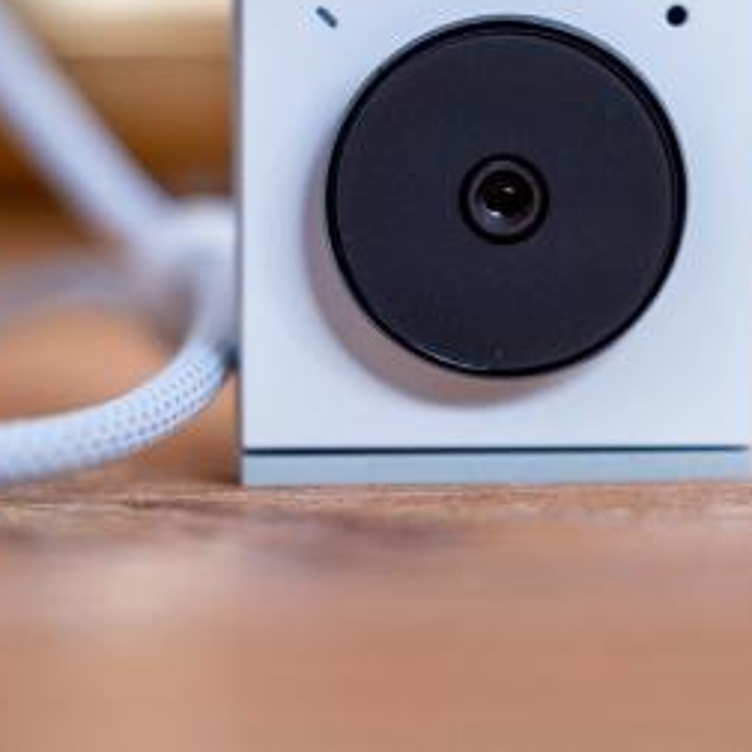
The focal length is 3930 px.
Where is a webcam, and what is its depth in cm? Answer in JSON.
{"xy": [499, 201], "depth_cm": 26.4}
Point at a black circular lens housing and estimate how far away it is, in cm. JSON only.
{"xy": [505, 198], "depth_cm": 26.4}
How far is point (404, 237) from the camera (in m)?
0.262
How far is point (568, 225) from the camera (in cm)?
26.1
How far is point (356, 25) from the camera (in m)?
0.264
